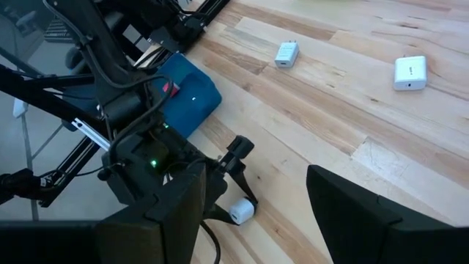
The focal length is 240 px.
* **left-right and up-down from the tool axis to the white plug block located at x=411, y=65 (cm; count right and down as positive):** [26.0, -2.6]
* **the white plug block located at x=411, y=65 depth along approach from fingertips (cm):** 28.0
